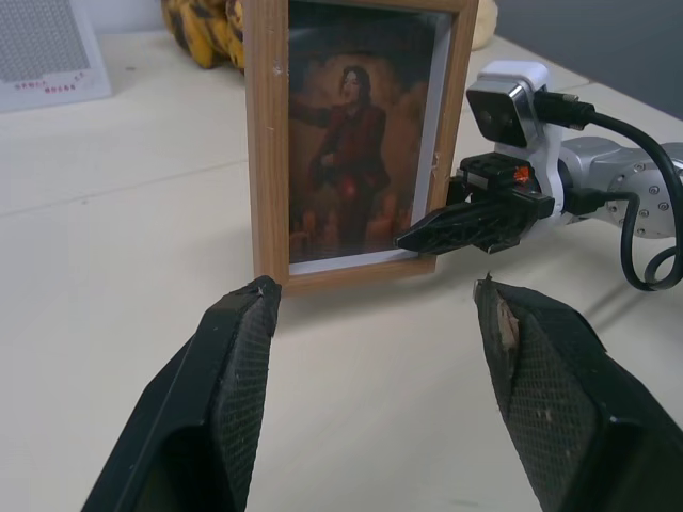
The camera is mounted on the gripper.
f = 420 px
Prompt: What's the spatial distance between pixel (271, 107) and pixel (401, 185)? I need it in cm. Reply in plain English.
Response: The segment joining pixel (271, 107) and pixel (401, 185) has a length of 9.1cm.

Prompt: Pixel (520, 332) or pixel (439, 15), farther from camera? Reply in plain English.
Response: Seen from the camera, of pixel (520, 332) and pixel (439, 15) the further one is pixel (439, 15).

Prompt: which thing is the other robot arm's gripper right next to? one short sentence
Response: The other arm's gripper is right next to the wooden picture frame.

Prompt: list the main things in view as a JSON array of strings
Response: ["wooden picture frame", "robot arm with gripper and camera", "black cable", "bananas", "white panel with a grey mesh", "white table", "black gripper fingers"]

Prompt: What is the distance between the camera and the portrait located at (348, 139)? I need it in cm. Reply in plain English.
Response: The portrait located at (348, 139) appears at a camera distance of 22.3cm.

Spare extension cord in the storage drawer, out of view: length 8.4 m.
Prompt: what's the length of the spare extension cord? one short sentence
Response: The spare extension cord is 8.4 m long.

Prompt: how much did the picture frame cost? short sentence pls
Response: I can't tell the frame's price from a photo.

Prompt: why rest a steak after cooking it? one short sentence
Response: Resting lets the juices settle so less runs out when you cut it.

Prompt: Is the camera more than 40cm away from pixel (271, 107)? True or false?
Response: false

